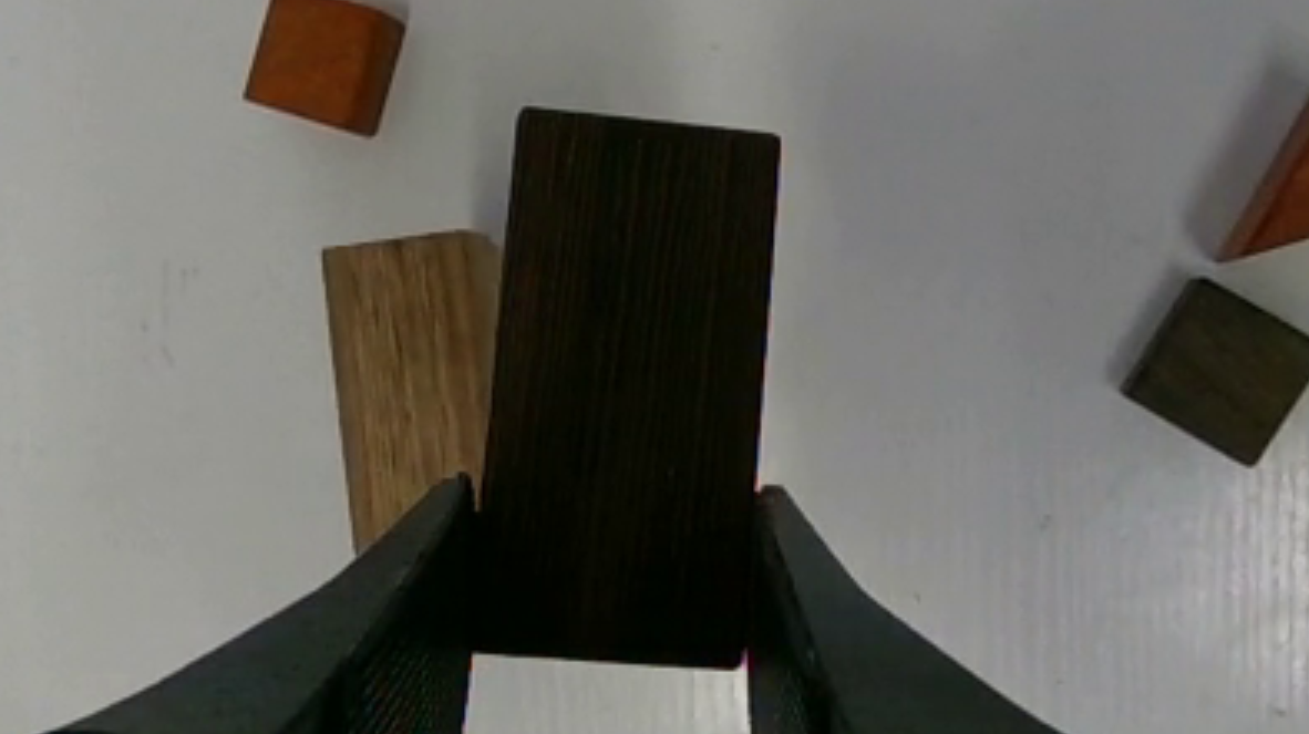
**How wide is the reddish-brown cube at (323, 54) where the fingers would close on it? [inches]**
1.3 inches.

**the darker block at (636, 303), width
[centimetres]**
2.9 centimetres.

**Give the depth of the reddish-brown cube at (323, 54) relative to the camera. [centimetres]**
30.9 centimetres.

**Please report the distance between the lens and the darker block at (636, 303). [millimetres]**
142 millimetres.

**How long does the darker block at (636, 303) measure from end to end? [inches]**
2.3 inches.

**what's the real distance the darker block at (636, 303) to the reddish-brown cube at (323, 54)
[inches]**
7.7 inches.

